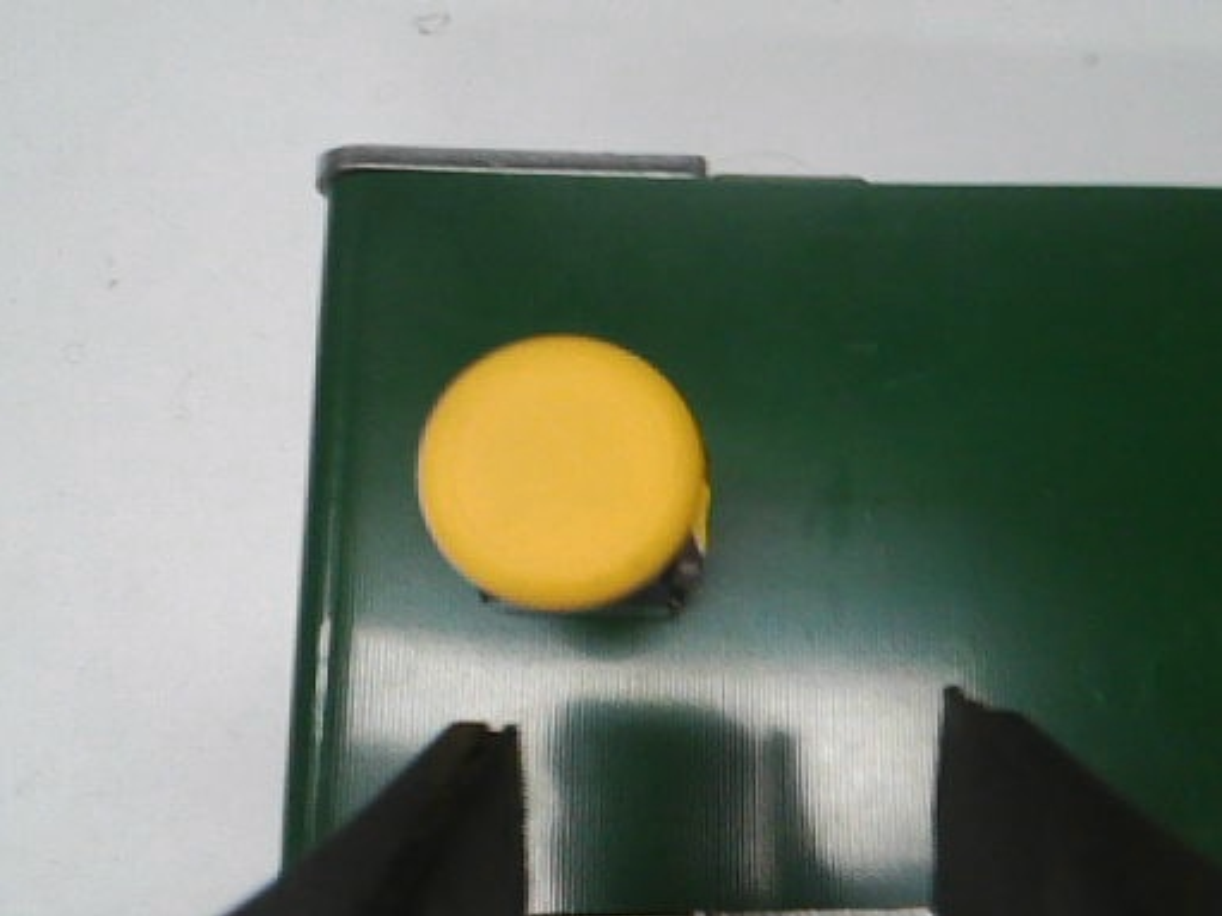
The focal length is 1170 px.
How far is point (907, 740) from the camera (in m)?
0.227
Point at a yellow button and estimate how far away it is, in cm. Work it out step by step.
Pixel: (563, 472)
Edges: (419, 473), (706, 473)
Size in the image = 706 − 419 = 287 px
Actual size ≈ 3.7 cm
Depth = focal length × actual size / size in the image = 1170 × 3.7 / 287 = 15.1 cm
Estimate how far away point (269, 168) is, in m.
0.313
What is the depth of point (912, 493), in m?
0.235
